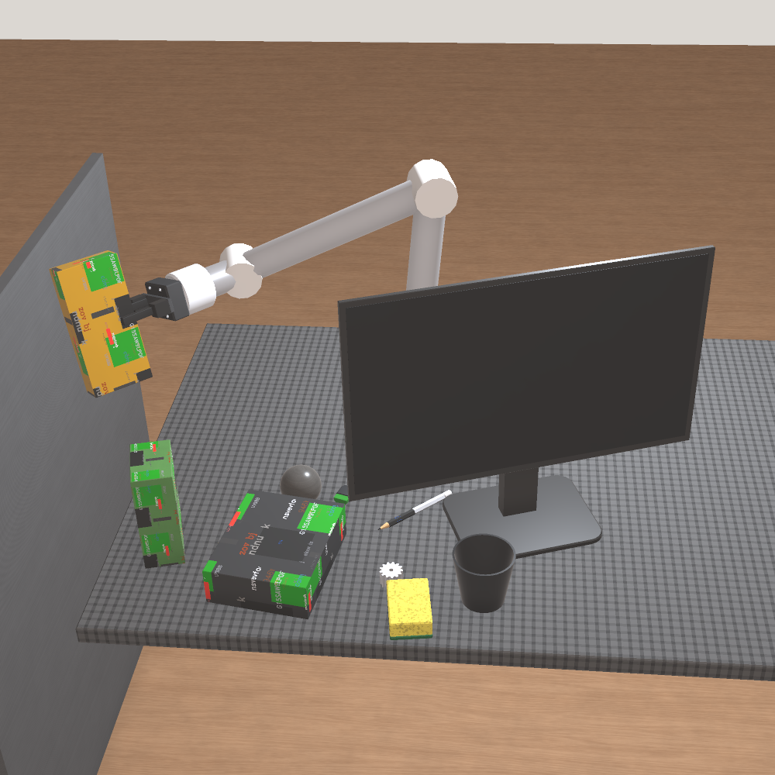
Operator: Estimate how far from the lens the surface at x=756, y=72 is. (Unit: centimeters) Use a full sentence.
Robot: The range from the camera to the surface at x=756, y=72 is 555 centimetres.
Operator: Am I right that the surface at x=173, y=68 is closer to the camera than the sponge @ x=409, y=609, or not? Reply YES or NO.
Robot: NO
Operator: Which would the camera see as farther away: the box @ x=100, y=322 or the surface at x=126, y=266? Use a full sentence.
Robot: Of the box @ x=100, y=322 and the surface at x=126, y=266, the one sitting further away is the surface at x=126, y=266.
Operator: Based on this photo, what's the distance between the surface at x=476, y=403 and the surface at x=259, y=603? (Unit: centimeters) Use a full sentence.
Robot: The distance separating the surface at x=476, y=403 and the surface at x=259, y=603 is roughly 43 centimetres.
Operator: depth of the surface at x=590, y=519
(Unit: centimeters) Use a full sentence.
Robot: The z-distance from the camera to the surface at x=590, y=519 is 194 centimetres.
